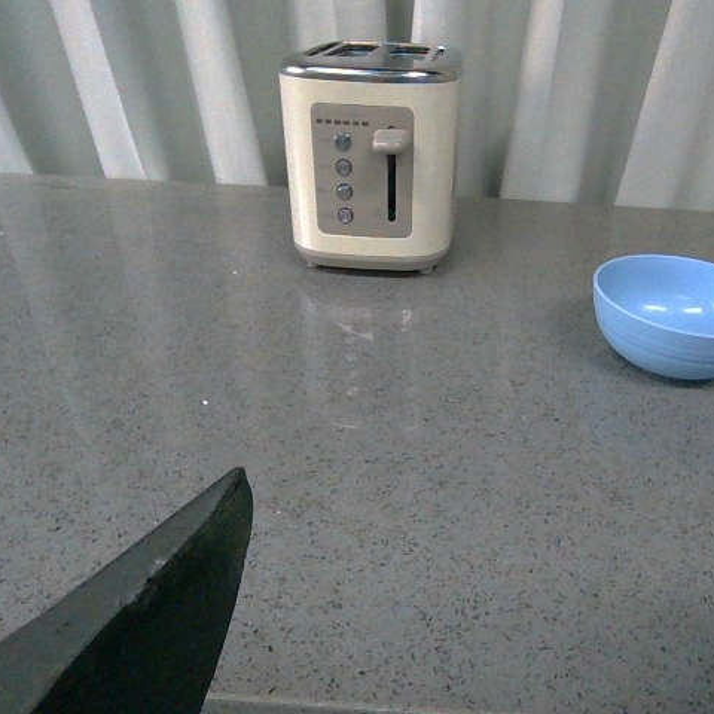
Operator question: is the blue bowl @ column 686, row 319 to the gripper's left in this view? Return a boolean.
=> False
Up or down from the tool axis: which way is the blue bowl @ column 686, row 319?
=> Down.
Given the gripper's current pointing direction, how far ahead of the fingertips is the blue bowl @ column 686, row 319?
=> 35.2 centimetres.
